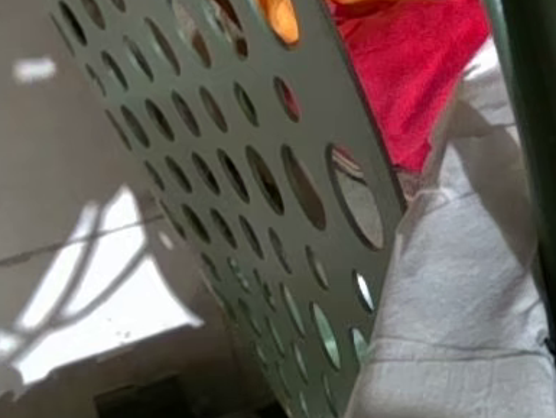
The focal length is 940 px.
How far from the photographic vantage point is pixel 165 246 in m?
0.736

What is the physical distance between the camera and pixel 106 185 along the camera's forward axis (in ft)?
2.399

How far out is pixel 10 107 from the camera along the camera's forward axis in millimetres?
715

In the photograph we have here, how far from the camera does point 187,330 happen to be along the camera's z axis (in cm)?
74.2

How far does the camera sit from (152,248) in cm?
73.5

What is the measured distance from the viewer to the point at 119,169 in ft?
2.402

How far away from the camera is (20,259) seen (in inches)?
28.19

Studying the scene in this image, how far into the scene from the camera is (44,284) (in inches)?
28.39

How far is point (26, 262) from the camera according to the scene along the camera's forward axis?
0.717 m
